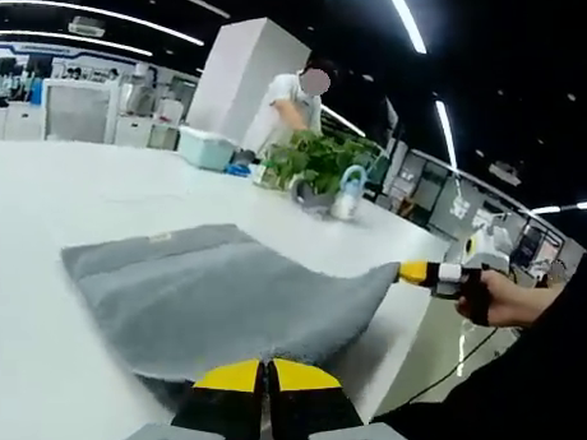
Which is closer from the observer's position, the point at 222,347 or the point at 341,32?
the point at 222,347

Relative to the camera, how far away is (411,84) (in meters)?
3.63

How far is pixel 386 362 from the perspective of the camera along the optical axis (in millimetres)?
299

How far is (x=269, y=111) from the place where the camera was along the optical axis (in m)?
1.71

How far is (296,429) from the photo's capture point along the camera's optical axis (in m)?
0.06

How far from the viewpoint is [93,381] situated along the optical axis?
0.14 m

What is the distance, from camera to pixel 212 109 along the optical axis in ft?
11.33

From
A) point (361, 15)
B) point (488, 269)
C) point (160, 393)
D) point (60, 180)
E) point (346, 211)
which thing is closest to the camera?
point (160, 393)

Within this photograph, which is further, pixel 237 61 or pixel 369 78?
pixel 369 78

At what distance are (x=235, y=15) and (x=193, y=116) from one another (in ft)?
5.91

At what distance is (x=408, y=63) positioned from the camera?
3.09 m

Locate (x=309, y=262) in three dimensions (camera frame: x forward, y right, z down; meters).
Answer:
(0.520, 0.031, 0.081)

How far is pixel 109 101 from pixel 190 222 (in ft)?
2.89

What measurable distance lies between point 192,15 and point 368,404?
5.13m

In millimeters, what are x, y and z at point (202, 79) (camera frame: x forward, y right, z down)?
(3681, -1387, -2233)

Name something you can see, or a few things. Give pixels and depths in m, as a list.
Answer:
- grey towel [211,297]: 0.294 m

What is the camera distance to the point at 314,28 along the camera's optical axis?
10.401 ft

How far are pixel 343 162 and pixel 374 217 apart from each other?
1.714 feet
